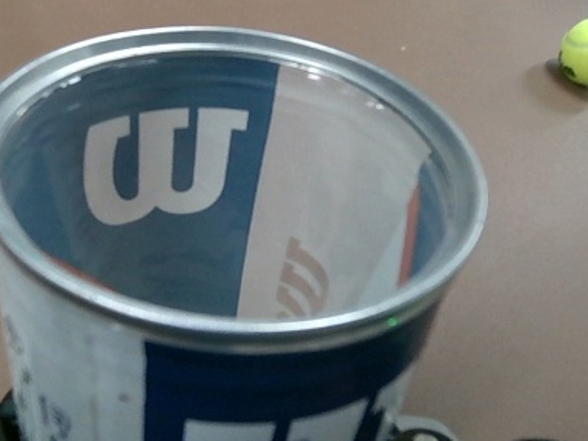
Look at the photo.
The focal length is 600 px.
In the real scene, the point at (465, 391) and the blue-and-white Wilson ball can near (229, 257) are separated by 220 mm, point to point.
Measured in 3D, the distance from the point at (214, 168) to the point at (445, 151) is 57 mm.
Of the pair the blue-and-white Wilson ball can near (229, 257) and the point at (445, 151), the one farther out is the blue-and-white Wilson ball can near (229, 257).
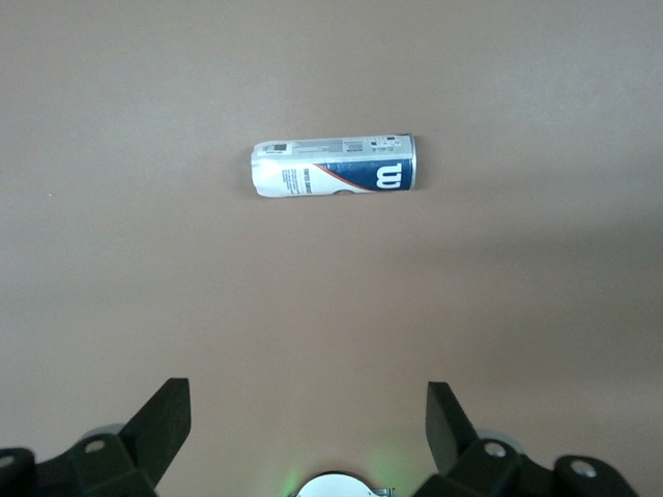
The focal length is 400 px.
In the real scene, the point at (183, 204) and the can near (334, 167) are separated by 246 mm, point to point.
Measured in 3D, the distance from the point at (63, 156) to the point at (600, 455) is 994 mm.
Of the pair the can near (334, 167) and the point at (63, 156), the one farther out is the point at (63, 156).
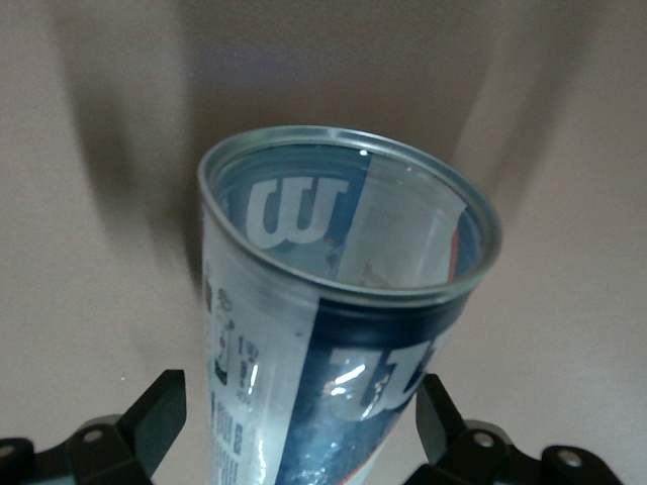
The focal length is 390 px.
In the real scene, the point at (97, 307) and the point at (117, 186) are separated by 65 mm, point to point.
Measured in 3D, the distance from the point at (223, 352) to the point at (363, 38) is 95 mm.
Of the pair the point at (97, 307) and the point at (117, 186), the one farther out is the point at (97, 307).
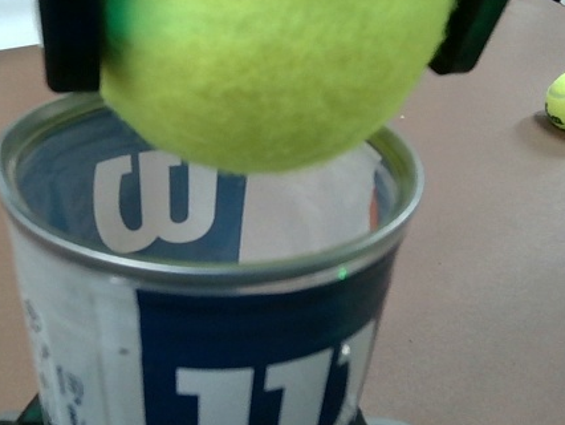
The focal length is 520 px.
In the real scene, the point at (55, 175) and the point at (185, 201) are separated by 36 mm, point to point.
Measured in 3D, the distance from the point at (304, 211) to the point at (40, 98) is 390 mm.
Of the pair the point at (55, 175) and the point at (247, 80), the one farther out is the point at (55, 175).
